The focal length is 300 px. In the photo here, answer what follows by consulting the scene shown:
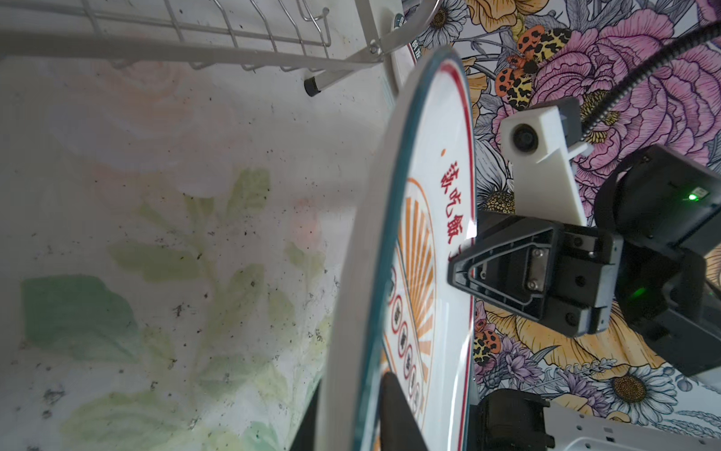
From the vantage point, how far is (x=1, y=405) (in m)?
0.11

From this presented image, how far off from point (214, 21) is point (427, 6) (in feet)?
0.52

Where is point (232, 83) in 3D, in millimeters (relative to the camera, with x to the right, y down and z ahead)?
(-94, -97, 220)

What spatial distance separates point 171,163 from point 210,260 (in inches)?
2.27

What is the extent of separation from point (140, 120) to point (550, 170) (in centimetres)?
25.6

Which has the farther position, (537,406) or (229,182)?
(537,406)

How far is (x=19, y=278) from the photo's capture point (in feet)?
0.39

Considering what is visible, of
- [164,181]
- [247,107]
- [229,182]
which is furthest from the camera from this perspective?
[247,107]

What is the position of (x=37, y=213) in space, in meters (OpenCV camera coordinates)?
(-0.134, -0.004, 0.124)

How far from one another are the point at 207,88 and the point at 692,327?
387 millimetres

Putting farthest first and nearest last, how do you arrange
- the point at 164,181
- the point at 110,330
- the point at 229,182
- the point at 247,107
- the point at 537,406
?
the point at 537,406 > the point at 247,107 > the point at 229,182 > the point at 164,181 > the point at 110,330

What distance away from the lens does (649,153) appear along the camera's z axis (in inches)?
8.94

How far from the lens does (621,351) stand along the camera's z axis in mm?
615

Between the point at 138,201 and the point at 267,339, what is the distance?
0.12 metres

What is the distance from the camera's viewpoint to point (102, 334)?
138mm

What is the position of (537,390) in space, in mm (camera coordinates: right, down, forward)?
(409, 357, 702)

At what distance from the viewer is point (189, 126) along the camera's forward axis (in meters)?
0.19

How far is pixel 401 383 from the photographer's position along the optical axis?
124 mm

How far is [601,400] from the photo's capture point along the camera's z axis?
643mm

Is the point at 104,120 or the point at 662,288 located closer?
the point at 104,120

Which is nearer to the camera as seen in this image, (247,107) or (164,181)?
(164,181)

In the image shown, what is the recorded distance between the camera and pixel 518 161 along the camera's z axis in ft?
0.72

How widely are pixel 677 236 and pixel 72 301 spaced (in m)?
0.37
